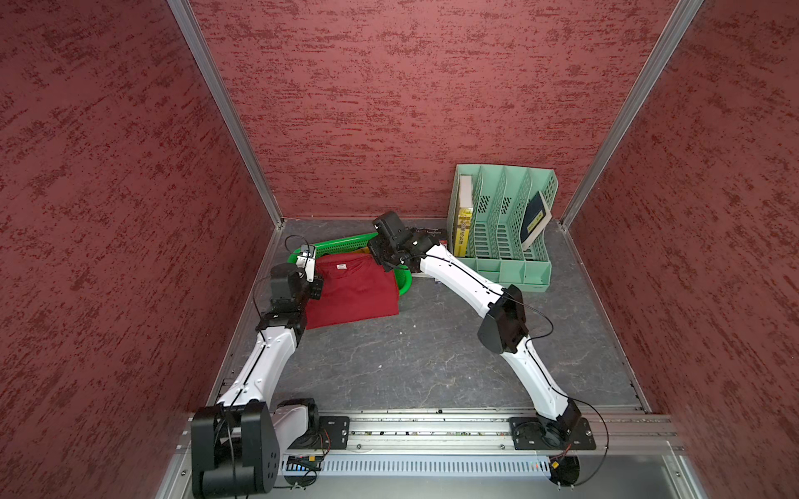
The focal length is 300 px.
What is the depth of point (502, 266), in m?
0.992
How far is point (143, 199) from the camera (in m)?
0.635
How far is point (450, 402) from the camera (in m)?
0.805
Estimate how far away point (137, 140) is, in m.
0.621
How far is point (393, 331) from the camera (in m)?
0.932
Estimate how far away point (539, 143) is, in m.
1.002
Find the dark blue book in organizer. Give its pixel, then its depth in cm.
(537, 215), 104.8 cm
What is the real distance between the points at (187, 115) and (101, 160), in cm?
27.5
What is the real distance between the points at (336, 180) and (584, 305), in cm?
96.3
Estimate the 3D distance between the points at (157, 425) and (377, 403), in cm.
49.5
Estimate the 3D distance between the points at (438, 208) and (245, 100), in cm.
74.9
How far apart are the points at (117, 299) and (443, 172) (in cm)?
93.0
